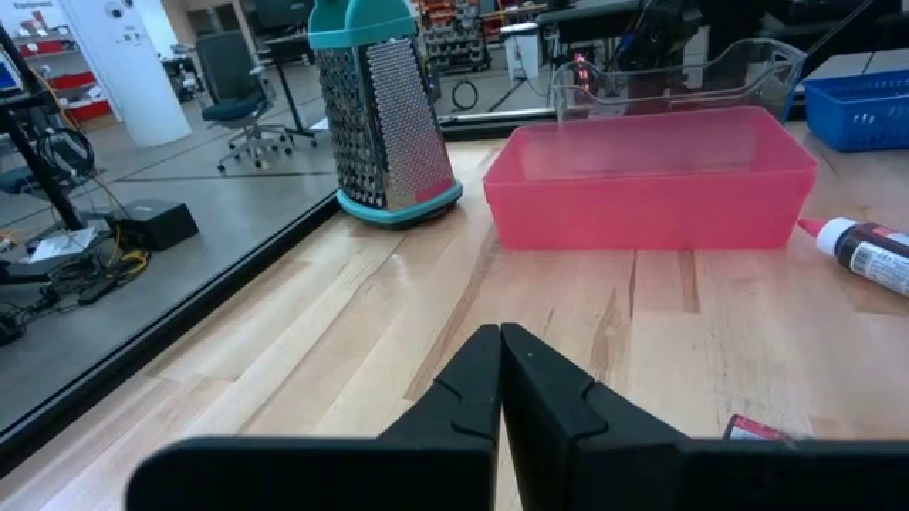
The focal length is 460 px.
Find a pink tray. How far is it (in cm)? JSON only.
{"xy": [689, 179], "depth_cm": 34.2}
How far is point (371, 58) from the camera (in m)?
0.427
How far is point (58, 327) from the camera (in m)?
2.310
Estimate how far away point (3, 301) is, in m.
2.609
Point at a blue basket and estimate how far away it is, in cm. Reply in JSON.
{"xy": [857, 104], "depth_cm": 46.2}
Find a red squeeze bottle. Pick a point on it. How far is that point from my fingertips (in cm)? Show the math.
Where the fingertips would meet: at (500, 340), depth ≈ 11.0 cm
Red squeeze bottle: at (869, 249), depth ≈ 29.7 cm
Ahead = object depth - fingertip depth = 29.7 - 11.0 = 18.7 cm
Right of the fingertips ≈ 25.8 cm
Down from the fingertips ≈ -2.6 cm
Total distance = √(ahead² + right² + down²) = √(18.7² + 25.8² + (-2.6)²) = 32.0 cm
